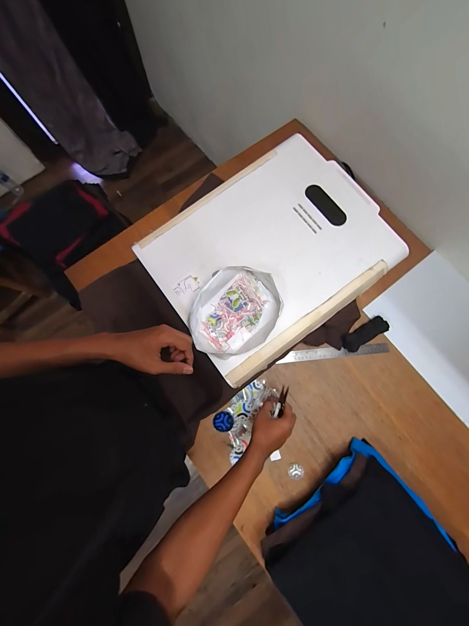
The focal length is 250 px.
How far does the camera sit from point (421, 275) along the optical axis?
723 millimetres

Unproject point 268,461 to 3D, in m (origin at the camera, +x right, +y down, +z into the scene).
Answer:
(0.088, 0.389, 0.665)

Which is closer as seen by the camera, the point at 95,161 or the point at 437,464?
the point at 437,464

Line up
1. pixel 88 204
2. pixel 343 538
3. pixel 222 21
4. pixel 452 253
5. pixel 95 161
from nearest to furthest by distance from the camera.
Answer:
pixel 343 538, pixel 452 253, pixel 88 204, pixel 222 21, pixel 95 161

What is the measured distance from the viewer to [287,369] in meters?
0.69

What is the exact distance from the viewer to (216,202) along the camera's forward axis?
614 millimetres

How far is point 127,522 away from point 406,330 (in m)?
0.78

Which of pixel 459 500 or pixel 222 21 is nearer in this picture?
pixel 459 500

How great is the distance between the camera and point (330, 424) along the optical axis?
2.176ft

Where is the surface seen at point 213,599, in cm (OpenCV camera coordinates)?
(-10.1, 139.5, 124.1)

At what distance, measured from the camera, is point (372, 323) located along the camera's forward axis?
27.57 inches

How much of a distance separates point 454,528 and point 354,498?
0.30m

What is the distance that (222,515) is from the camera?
16.08 inches

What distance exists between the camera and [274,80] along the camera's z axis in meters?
1.28

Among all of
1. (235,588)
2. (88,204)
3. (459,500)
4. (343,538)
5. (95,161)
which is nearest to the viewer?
(343,538)

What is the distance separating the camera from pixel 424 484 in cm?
62.0

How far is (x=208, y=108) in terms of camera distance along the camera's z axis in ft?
5.12

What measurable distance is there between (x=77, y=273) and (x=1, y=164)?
143.9 centimetres

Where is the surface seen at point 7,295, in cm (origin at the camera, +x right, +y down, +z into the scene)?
(-118.1, -8.9, 132.5)

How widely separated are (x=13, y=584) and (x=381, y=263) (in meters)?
0.69

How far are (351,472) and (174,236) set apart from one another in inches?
26.54

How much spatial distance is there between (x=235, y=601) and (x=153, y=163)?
2.54m

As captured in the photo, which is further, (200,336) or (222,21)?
(222,21)
